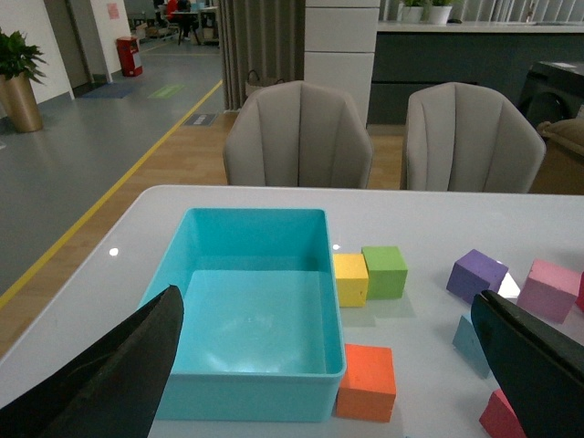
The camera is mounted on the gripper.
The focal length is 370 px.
**Question:** depth from camera for the turquoise bin located at column 247, row 319
I need it in millimetres.
**Answer:** Approx. 540 mm.

**Question:** What's the camera's distance to pixel column 395, row 286? I need it in millimetres.
**Answer:** Approx. 565 mm.

**Question:** please estimate depth for the blue block located at column 467, row 342
I need it in millimetres.
**Answer:** Approx. 480 mm.

**Question:** Pixel column 260, row 114 is how far from the camera? I need it in millimetres.
**Answer:** Approx. 1014 mm.

**Question:** whether pixel column 404, row 265 is farther from the viewer than pixel column 509, row 350
Return a boolean.
**Answer:** True

